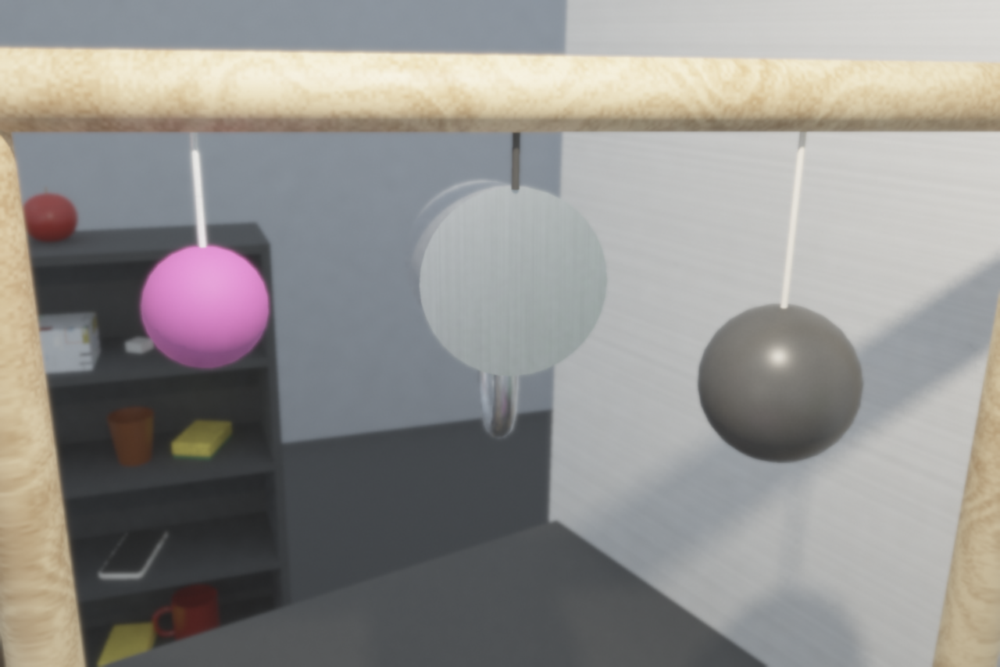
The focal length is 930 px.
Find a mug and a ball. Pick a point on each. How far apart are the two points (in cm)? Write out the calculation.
Mug: pixel (505, 284), depth ≈ 34.2 cm
Ball: pixel (205, 307), depth ≈ 30.7 cm
Gap in the image plane ≈ 10.0 cm
Depth gap = 34.2 - 30.7 = 3.5 cm
Distance = √(gap in the image plane² + depth gap²) = √(10.0² + 3.5²) = 10.6 cm
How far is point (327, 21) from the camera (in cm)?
275.8
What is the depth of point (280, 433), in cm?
157.7
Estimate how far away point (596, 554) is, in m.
0.838
